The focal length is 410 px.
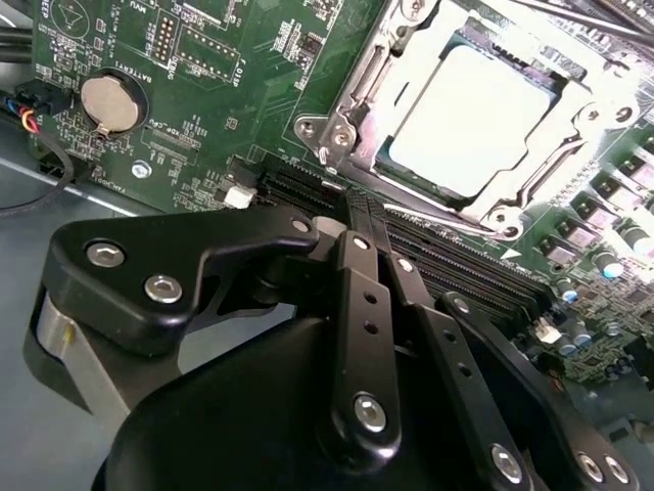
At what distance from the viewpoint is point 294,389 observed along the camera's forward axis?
0.230ft

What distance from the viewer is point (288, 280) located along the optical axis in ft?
0.357

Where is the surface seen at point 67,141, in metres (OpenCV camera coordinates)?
(-0.101, -0.040, 0.158)

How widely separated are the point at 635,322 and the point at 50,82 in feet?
0.894

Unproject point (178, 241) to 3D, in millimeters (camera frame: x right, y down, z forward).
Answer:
(-31, 0, 85)

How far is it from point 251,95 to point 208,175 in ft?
0.124

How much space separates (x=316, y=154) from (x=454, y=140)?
0.049 m

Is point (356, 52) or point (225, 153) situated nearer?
point (356, 52)

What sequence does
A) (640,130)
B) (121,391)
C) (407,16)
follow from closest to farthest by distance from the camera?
(121,391), (407,16), (640,130)

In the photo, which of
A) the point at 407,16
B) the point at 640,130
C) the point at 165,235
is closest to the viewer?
the point at 165,235

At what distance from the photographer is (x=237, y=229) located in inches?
3.85

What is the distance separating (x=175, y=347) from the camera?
74 millimetres

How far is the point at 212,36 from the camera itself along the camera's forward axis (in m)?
0.132

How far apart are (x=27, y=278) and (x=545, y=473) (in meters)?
0.152

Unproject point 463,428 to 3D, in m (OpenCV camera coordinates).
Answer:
(0.023, 0.031, 0.068)

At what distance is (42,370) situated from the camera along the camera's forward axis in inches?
3.14

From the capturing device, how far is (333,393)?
63 millimetres

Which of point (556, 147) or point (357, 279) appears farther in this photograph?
point (556, 147)

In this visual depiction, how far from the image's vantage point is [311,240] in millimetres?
110

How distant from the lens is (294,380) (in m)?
0.072

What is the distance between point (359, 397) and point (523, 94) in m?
0.112

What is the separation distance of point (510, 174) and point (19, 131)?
19.5cm

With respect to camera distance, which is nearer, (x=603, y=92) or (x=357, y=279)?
(x=357, y=279)
